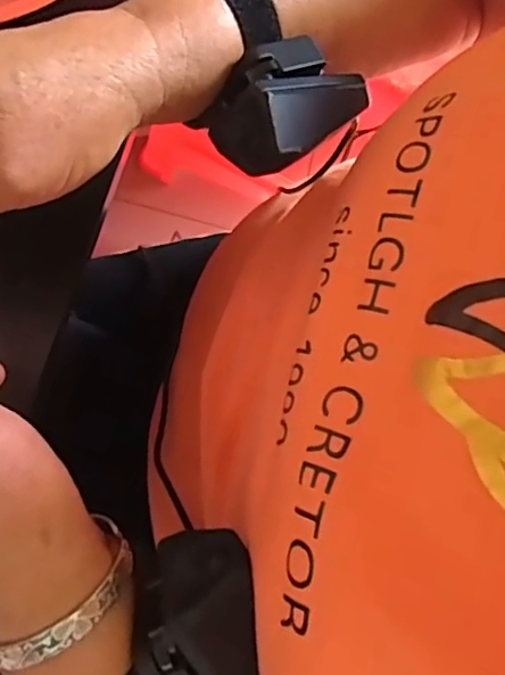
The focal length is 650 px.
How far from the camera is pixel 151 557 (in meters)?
0.23

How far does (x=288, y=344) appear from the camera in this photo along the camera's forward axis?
0.23 meters

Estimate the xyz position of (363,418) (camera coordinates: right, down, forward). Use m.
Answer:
(0.031, 0.022, 0.199)

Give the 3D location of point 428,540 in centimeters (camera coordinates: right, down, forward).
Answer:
(4.2, 4.7, 17.5)

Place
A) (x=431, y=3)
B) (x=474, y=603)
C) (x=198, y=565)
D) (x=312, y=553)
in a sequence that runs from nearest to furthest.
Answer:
1. (x=474, y=603)
2. (x=312, y=553)
3. (x=198, y=565)
4. (x=431, y=3)

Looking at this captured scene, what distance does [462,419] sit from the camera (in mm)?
177

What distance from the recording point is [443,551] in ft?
0.57

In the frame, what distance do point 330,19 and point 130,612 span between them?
0.23m

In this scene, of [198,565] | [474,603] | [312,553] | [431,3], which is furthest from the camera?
[431,3]

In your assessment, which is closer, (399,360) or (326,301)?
(399,360)

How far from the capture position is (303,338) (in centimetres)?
22.2

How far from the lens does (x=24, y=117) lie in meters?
0.19

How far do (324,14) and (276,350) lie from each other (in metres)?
0.14

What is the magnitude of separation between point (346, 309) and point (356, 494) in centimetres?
5.6

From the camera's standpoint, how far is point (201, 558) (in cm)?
21.8

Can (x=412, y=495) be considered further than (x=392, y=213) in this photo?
No

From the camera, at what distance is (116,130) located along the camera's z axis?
212mm

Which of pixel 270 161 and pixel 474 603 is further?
pixel 270 161

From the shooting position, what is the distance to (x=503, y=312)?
17.6 centimetres

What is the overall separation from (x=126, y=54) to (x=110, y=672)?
0.20m

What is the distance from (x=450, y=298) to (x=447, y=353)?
0.053ft

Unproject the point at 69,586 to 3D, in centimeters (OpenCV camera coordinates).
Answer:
(-5.6, 7.4, 20.7)
